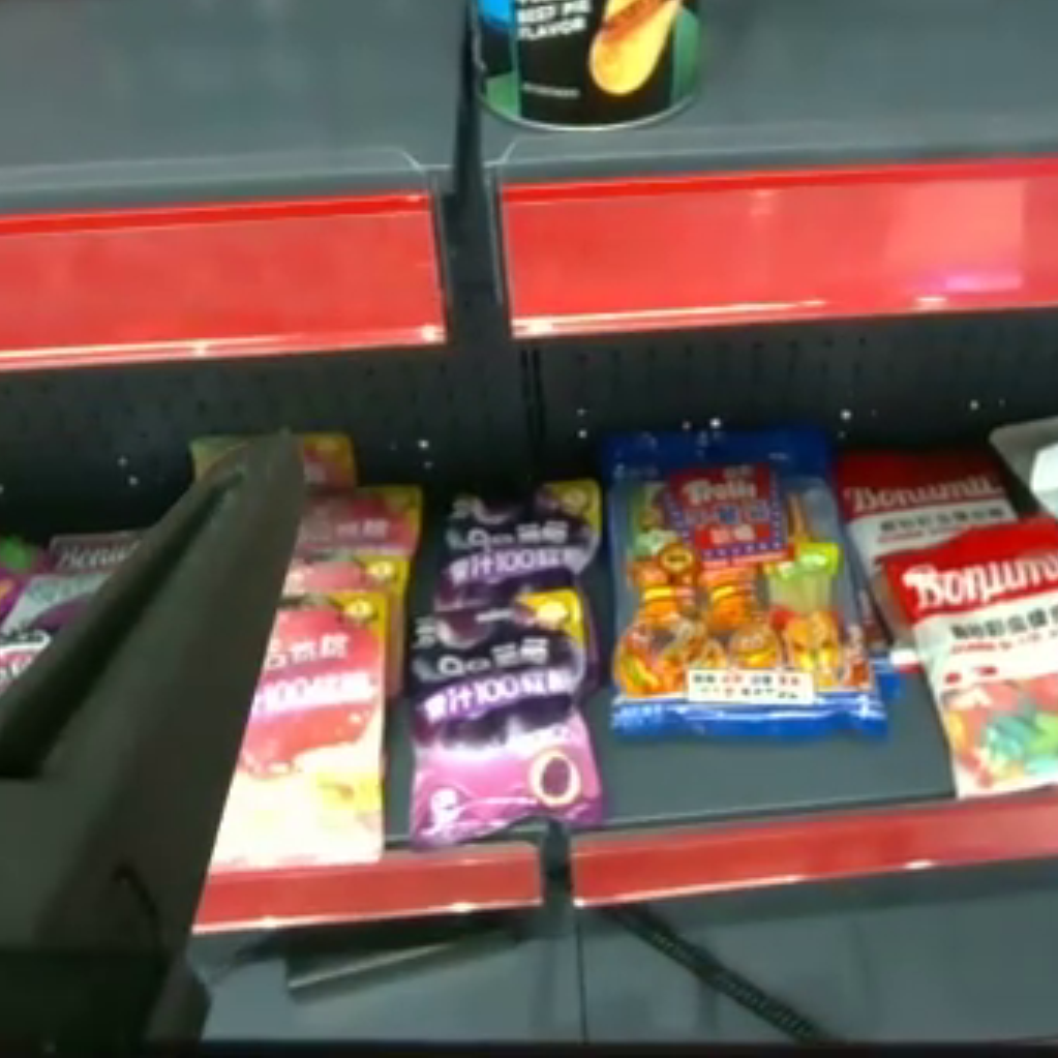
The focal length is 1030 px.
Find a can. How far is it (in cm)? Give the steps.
Position in the image: (587, 4)
Endpoints: (473, 35), (696, 35)
Apparent size = 696 − 473 = 223 px
True size ≈ 6.0 cm
Distance = focal length × true size / apparent size = 1030 × 6.0 / 223 = 27.7 cm
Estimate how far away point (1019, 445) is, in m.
0.719
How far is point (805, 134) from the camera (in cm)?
27.3
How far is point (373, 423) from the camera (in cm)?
70.5
